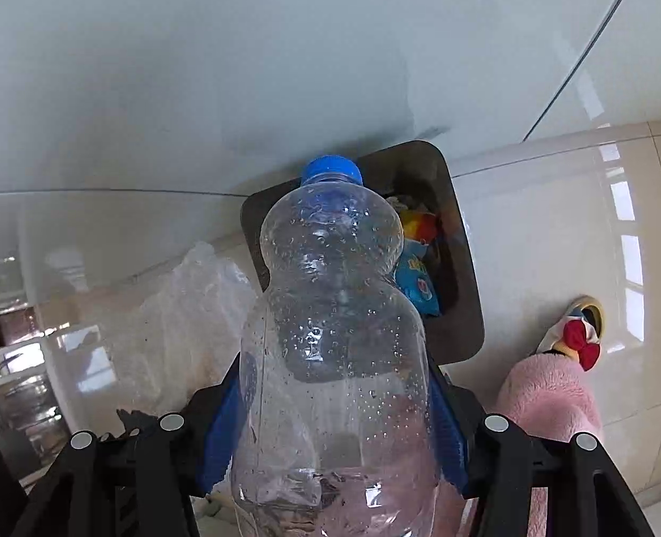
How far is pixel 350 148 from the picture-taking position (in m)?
0.32

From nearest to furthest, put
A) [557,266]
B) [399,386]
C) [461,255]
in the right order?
[399,386], [461,255], [557,266]

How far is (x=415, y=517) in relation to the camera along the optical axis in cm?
7.3

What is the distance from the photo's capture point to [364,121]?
0.25 meters

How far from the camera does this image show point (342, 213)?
11.1 cm

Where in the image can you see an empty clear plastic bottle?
(333, 355)

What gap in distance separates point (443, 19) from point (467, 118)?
184 millimetres

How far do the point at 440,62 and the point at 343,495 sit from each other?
8.72 inches

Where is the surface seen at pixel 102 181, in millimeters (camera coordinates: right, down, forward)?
(-168, -65, 193)

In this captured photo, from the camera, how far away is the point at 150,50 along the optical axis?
95 mm

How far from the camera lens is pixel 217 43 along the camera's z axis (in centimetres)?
10.8

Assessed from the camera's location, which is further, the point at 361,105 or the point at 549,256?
the point at 549,256

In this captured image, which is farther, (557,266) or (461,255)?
(557,266)

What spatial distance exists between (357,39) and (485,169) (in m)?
0.46

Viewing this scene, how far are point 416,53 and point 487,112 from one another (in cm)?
16.6

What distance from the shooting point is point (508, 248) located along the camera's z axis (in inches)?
20.33

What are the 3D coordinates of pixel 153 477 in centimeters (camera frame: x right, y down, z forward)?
(-3.8, 4.4, 5.2)

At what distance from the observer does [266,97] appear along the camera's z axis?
17.1 cm
